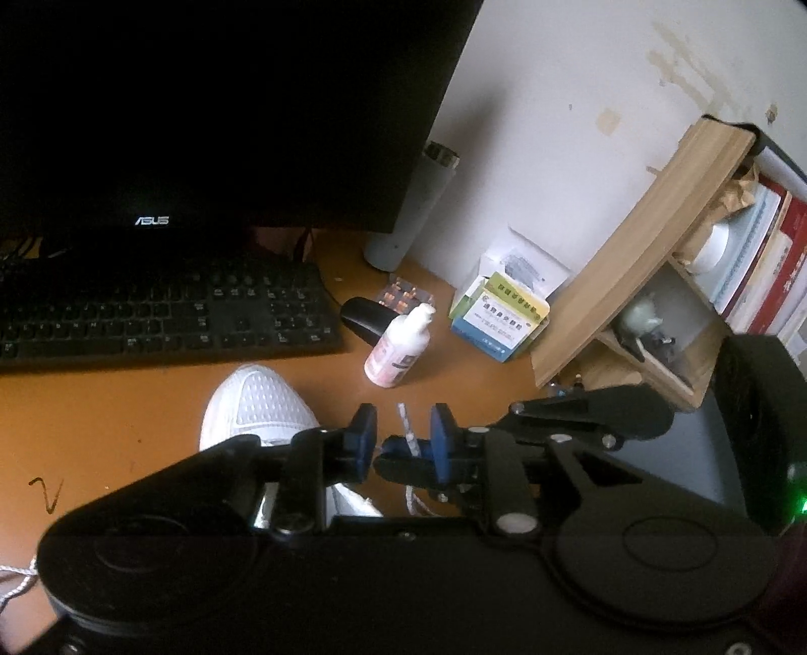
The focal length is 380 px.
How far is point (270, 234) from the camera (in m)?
0.469
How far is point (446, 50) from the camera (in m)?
0.315
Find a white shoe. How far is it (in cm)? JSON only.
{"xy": [256, 403], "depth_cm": 25.8}
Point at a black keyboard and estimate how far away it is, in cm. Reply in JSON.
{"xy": [110, 312], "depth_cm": 26.8}
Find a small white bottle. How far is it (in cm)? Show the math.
Position in the image: (404, 339)
Endpoints: (384, 332), (419, 355)
Apparent size = √((419 − 384)² + (355 − 332)²) = 42 px
Actual size ≈ 4.2 cm
Depth = focal length × actual size / apparent size = 380 × 4.2 / 42 = 38.0 cm
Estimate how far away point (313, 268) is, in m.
0.462
